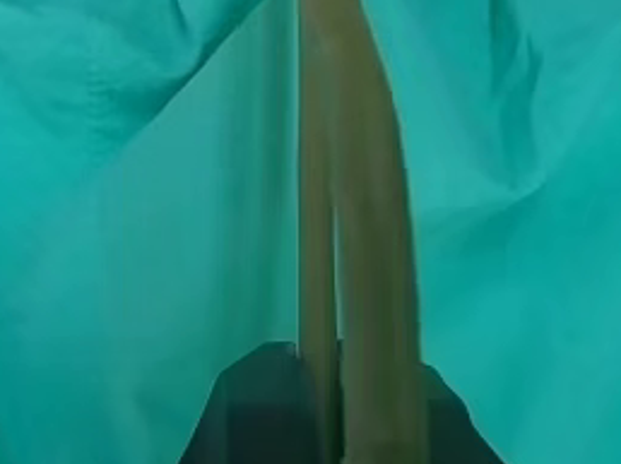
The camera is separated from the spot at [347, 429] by 6.9 cm.
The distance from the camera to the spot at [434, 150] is 16.9 cm.
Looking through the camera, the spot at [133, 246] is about 16.7 cm away.
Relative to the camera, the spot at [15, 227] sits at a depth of 17.6 cm.
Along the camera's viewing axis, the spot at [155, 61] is 18.5 cm out.
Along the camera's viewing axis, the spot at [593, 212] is 16.9 cm out.
